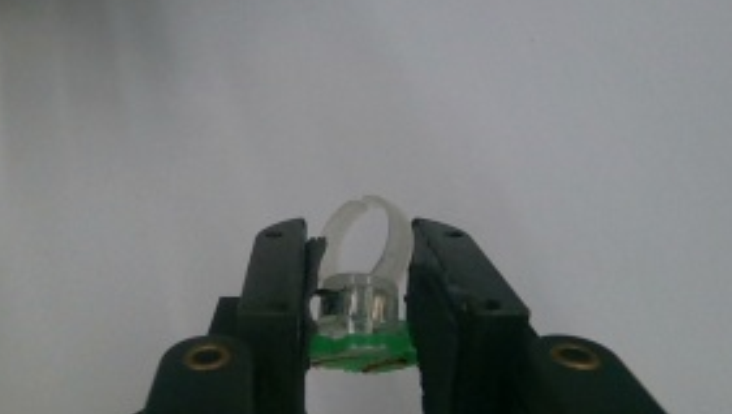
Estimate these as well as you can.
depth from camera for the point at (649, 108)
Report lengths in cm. 23.2 centimeters.
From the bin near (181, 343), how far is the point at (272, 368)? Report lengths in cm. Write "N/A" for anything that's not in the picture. N/A
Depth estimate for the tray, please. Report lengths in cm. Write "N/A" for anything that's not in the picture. N/A
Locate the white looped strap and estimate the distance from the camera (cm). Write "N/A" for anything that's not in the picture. (358, 308), 8.1 centimeters
